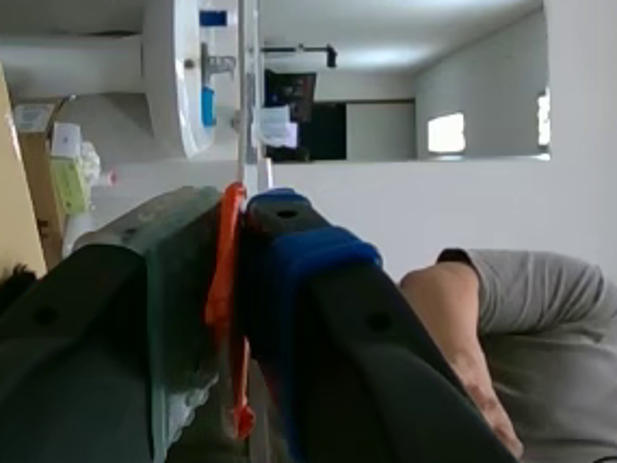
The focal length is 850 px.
Operator: Find the depth of point [423, 353]. Measure in m. Return JSON.
Robot: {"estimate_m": 0.09}
Operator: From where this photo was taken, how far away is point [55, 139], in m? Return JSON.
Robot: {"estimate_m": 2.12}
Operator: Between point [392, 384] and point [436, 124], how much farther out is the latter, in m? Return JSON.
Robot: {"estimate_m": 3.09}
Operator: please estimate depth for point [154, 65]
Measure in m. Return JSON.
Robot: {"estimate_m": 2.28}
Operator: Measure point [96, 35] to point [392, 384], straight line. Measure in m. Return JSON.
Robot: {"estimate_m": 2.49}
